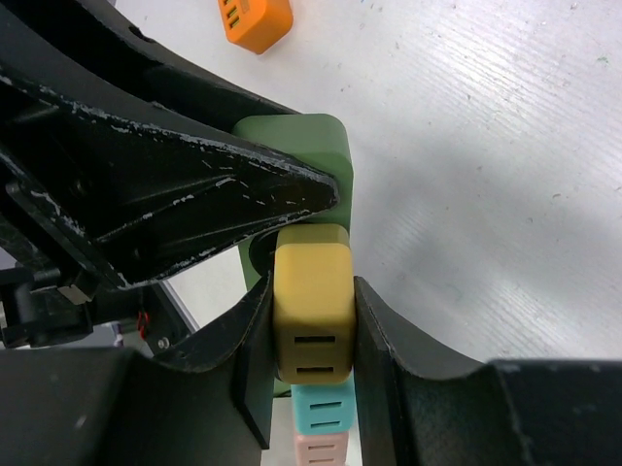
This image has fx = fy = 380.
Prompt: What distance separates the spot at x=218, y=16 from the camera?
Response: Its depth is about 363 millimeters.

Prompt: Estimate the distance from the camera to the spot at x=163, y=118.
Response: The camera is 108 millimeters from the spot at x=163, y=118.

Prompt: Checking: how far is the spot at x=318, y=267 from my camera right now?
Response: The depth is 126 millimeters.

Prompt: Which lies at a shorter distance from the camera: the spot at x=197, y=194 or the spot at x=607, y=169?
Response: The nearer one is the spot at x=197, y=194.

Prompt: Guess how far the spot at x=502, y=166 is from the lens.
Response: Maybe 223 millimeters.

